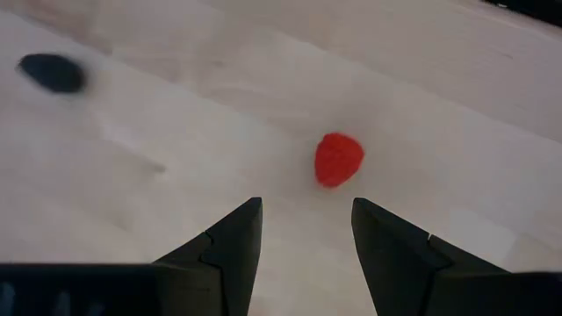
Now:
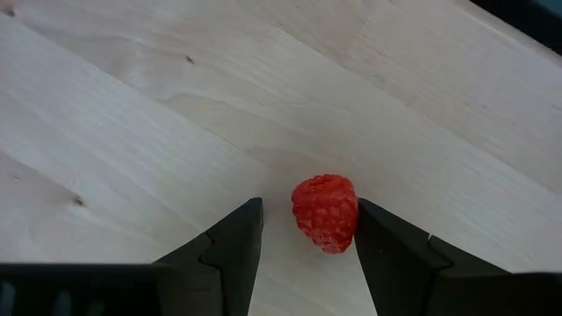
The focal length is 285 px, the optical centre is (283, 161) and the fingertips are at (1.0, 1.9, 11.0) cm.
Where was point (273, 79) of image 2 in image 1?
[285, 70]
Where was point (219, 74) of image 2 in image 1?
[244, 71]
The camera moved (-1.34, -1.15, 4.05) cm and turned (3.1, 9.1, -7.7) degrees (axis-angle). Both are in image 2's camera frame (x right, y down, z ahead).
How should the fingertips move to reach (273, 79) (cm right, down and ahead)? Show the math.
Match in image 1: (285, 70)
Lens distortion: small
Corrected for the turn = (285, 70) rotated by (-3.1, -9.1, 7.7) degrees = (251, 84)
Disparity in x = 251 − 273 = -22 px
Pixels from centre = 251 − 283 = -32 px
Depth = (focal length × move right − pixels from centre × move ahead) ÷ disparity = (285 × (-1.34) − (-32) × 4.05) ÷ (-22) = (-381.9 − (-129.6)) ÷ (-22) = -252.3 ÷ (-22) = 11.5 cm
Right of the camera = (x − centre x) × depth ÷ focal length = (273 − 283) × 11.5 ÷ 285 = -0.4 cm
Down from the camera = (y − centre y) × depth ÷ focal length = (79 − 161) × 11.5 ÷ 285 = -3.3 cm
Offset = (right, down, depth) − fingertips = (-0.4, -3.3, 11.5) − (1.0, 1.9, 11.0) = (-1.4, -5.2, 0.5) cm
Between the fingers? no
